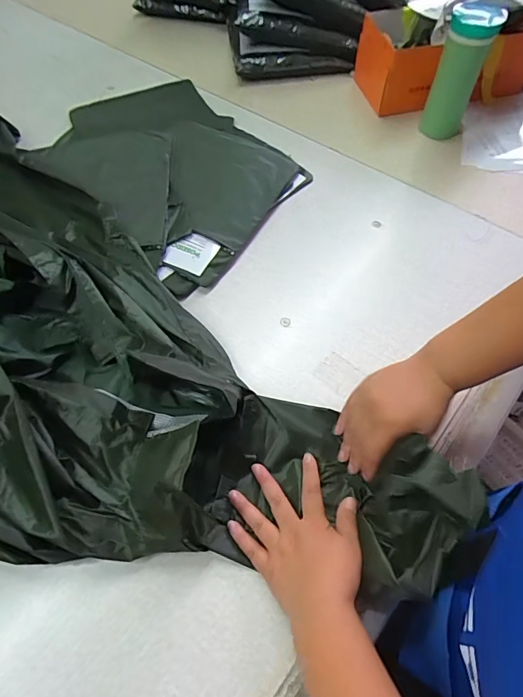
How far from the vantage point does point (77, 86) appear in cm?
87.9

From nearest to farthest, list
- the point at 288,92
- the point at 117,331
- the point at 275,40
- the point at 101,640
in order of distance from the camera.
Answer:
the point at 101,640
the point at 117,331
the point at 275,40
the point at 288,92

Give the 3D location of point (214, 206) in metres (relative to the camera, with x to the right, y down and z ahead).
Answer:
(-0.075, -0.223, 0.640)

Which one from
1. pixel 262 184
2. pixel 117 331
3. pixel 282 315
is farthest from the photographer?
pixel 262 184

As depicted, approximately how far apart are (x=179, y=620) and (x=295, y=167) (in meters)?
0.677

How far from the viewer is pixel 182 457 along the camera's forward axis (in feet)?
1.284

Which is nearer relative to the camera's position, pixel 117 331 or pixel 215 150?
pixel 117 331

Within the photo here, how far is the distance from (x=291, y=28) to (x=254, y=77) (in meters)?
0.111

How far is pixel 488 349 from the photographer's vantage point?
1.245 ft

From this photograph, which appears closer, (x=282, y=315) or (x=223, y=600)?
(x=223, y=600)

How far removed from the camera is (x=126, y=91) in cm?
83.7

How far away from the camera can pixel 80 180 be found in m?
0.641

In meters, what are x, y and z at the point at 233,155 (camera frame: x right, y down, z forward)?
(-0.047, -0.331, 0.697)

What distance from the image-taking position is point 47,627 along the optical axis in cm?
40.1

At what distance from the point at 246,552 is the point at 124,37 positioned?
1229mm

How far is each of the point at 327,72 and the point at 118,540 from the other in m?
0.959

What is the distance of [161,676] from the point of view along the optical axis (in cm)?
38.0

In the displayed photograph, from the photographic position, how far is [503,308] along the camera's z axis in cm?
37.1

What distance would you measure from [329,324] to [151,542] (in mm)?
347

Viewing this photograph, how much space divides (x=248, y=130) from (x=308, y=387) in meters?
0.538

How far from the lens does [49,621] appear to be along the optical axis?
40.3cm

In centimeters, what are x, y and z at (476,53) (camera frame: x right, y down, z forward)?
(39.5, -54.2, 74.6)

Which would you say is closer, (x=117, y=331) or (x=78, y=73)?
(x=117, y=331)
